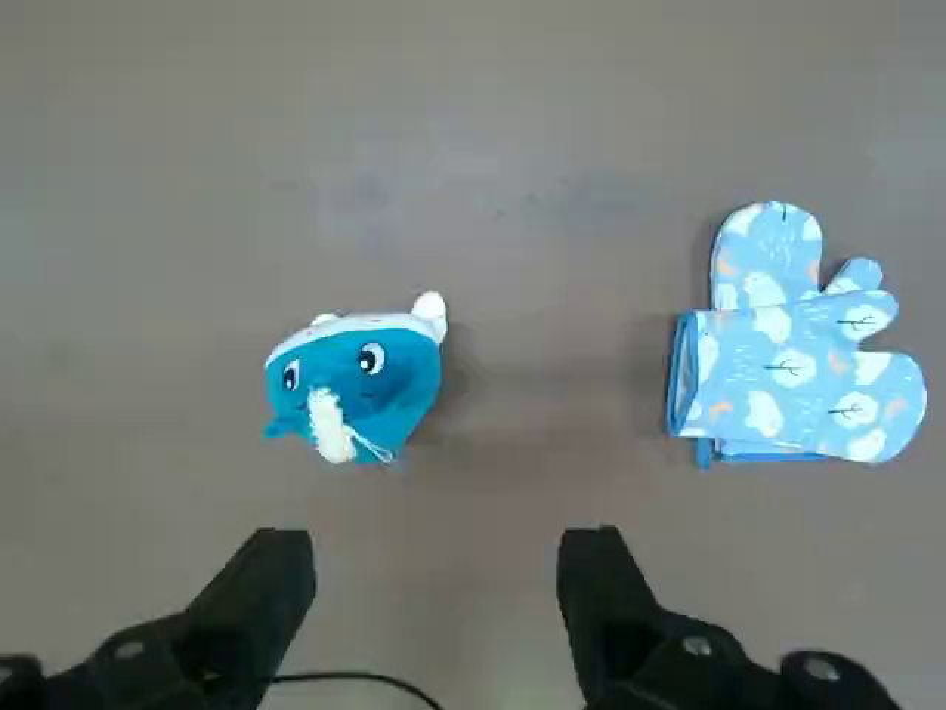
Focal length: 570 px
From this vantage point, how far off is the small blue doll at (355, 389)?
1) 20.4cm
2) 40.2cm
2) 40.2cm
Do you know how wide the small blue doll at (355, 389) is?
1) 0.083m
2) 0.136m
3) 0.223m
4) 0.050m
2) 0.136m
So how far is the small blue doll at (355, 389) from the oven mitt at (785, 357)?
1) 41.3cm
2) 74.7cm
1) 41.3cm
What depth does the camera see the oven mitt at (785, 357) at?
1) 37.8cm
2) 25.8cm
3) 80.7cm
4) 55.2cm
4) 55.2cm
